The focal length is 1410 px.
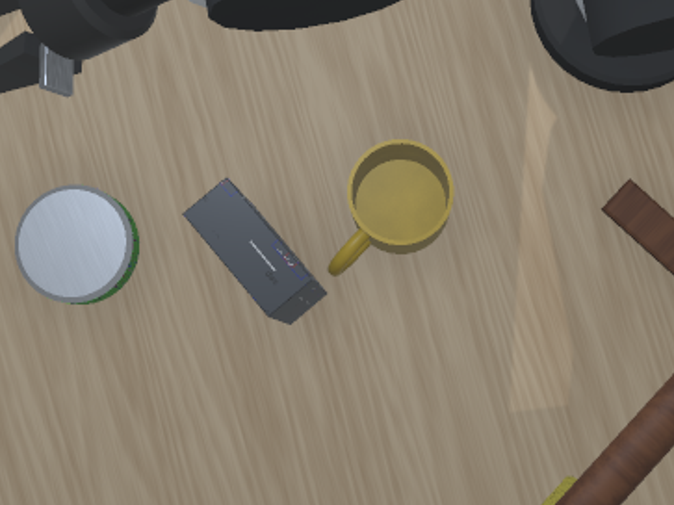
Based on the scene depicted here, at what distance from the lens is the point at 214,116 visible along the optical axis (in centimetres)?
104.6

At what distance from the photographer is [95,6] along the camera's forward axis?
769 mm

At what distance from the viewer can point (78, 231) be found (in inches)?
39.68

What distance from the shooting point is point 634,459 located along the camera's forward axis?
66.3 cm

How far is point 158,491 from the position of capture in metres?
1.026

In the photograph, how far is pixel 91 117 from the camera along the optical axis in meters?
1.050

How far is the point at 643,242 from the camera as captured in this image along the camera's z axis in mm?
1012

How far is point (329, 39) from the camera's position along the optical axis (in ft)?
3.432

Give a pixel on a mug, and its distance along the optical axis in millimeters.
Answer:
(396,201), 1030 millimeters
